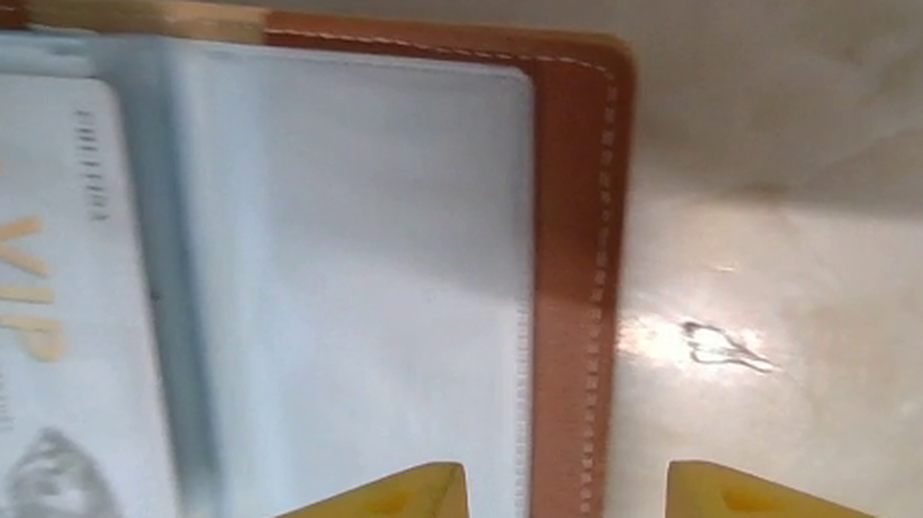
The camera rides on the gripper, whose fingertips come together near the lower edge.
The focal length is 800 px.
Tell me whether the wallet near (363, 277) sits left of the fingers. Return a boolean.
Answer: True
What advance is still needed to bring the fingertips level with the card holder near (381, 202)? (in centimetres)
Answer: 3.8cm.
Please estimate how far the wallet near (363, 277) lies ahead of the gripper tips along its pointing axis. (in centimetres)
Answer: 3.8cm.
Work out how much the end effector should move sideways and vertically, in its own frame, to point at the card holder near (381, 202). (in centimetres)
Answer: Left: 2.7cm, up: 2.1cm.
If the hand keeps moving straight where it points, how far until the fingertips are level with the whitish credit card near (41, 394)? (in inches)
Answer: 1.6in.
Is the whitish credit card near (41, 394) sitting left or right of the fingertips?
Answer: Left.
